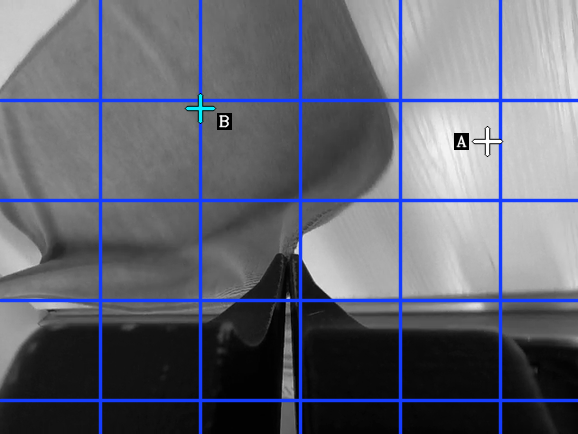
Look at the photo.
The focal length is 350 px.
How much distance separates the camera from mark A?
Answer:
roughly 0.197 m
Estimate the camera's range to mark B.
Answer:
roughly 0.260 m
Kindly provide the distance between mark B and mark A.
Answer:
roughly 0.191 m
